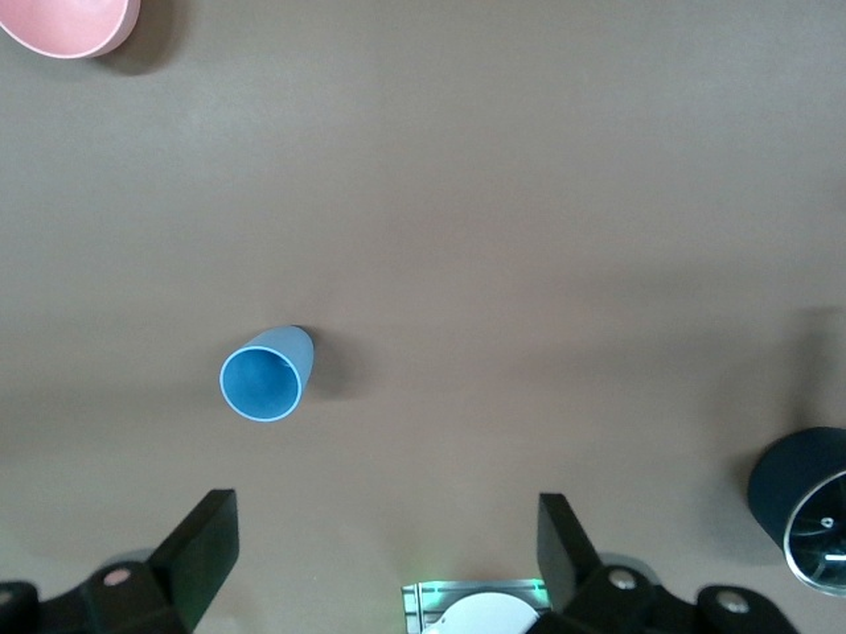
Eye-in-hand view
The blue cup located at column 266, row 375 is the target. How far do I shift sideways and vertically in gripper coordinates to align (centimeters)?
The sideways and vertical offset from the gripper's axis to the blue cup located at column 266, row 375 is 15.8 centimeters left and 4.6 centimeters down.
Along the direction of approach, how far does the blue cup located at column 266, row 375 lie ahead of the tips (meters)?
Projected onto the approach axis, the distance from the fingertips to the blue cup located at column 266, row 375 comes to 0.387 meters.
